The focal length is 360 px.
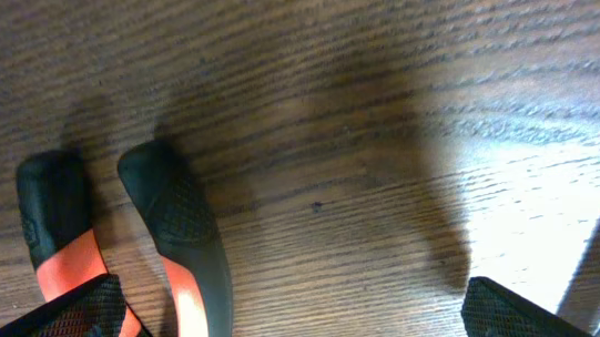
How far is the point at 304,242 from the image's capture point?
0.339ft

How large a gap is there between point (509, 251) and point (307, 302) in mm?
59

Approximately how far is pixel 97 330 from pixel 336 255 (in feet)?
0.206

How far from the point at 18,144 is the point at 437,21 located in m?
0.118

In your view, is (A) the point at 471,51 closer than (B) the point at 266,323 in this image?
Yes

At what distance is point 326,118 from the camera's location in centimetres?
9.0

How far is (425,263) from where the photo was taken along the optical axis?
10.1 cm

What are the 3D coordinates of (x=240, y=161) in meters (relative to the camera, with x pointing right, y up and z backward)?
(-0.016, 0.002, -0.096)

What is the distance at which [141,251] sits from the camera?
111 mm

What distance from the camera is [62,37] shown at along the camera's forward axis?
0.090 meters

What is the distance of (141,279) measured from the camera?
0.115 metres

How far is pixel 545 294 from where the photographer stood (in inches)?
3.96

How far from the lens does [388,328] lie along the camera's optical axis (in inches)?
4.37

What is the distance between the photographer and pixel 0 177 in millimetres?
107

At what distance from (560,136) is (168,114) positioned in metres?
0.097

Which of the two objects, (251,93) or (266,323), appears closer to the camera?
(251,93)

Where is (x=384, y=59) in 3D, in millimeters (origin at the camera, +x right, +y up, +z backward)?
(19, 25, -83)

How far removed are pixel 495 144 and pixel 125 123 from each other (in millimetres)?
95

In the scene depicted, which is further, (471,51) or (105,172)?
(105,172)

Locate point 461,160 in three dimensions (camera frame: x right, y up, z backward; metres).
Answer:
(0.040, 0.002, -0.090)

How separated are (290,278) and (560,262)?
74 mm
